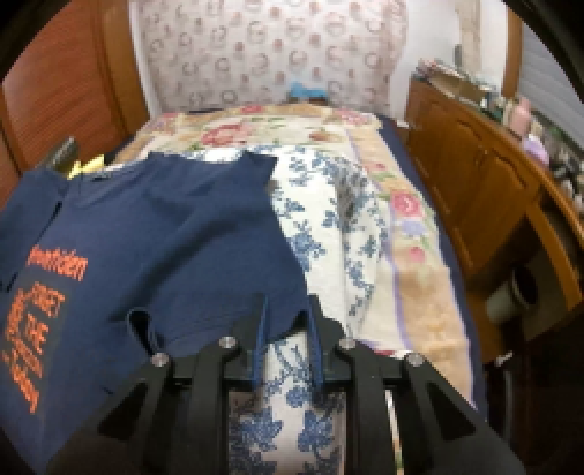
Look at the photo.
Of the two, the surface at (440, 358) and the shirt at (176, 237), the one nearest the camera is the shirt at (176, 237).
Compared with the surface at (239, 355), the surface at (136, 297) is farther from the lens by 2 inches.
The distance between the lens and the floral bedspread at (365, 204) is 19 inches.
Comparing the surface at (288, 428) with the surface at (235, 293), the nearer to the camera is the surface at (288, 428).
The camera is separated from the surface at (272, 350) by 4 inches.
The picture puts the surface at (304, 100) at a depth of 57 inches.
